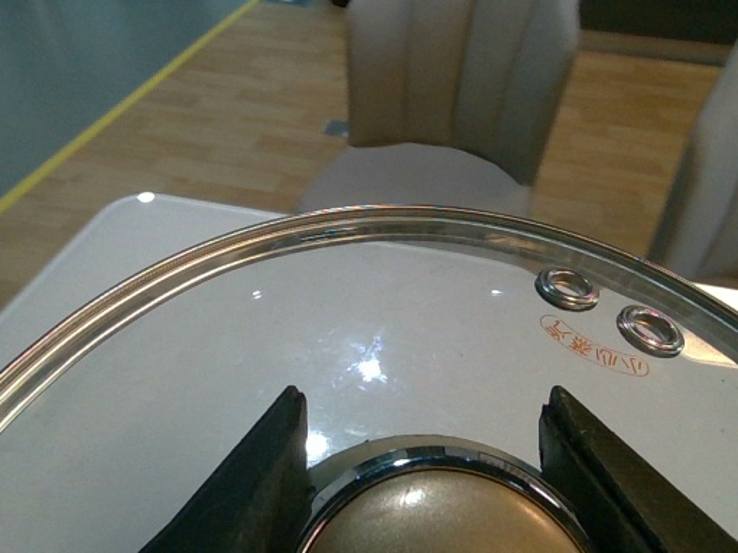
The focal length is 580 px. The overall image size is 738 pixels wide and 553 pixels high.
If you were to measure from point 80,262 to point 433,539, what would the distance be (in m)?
0.624

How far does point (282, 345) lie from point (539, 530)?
114mm

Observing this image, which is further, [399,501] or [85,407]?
[85,407]

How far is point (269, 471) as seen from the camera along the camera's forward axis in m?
0.074

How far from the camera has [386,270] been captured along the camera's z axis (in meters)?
0.186

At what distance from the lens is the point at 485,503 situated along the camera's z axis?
7.6 centimetres

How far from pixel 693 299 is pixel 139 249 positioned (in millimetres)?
576

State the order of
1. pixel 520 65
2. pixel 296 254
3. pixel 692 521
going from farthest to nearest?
pixel 520 65, pixel 296 254, pixel 692 521

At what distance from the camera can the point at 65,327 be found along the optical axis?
15.3 centimetres

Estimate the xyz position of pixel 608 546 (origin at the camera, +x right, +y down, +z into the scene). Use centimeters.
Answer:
(3.1, 3.5, 7.4)

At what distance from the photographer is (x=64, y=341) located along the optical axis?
0.497 feet

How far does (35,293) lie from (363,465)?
593 mm

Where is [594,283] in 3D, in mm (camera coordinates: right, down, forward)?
(66, 2, 168)

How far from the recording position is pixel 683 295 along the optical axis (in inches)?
6.44

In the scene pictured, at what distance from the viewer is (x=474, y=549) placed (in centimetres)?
7.3

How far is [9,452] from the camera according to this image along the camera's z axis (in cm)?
14.5

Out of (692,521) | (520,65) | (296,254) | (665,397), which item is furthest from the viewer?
(520,65)

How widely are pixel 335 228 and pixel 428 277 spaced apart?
0.034m

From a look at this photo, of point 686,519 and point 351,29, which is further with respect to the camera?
point 351,29

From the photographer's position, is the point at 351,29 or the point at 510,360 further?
the point at 351,29

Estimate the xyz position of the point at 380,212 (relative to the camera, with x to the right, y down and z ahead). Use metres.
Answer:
(0.004, -0.021, 0.188)

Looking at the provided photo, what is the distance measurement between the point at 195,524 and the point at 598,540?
52 mm

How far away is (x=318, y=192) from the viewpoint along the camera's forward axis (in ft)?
4.053
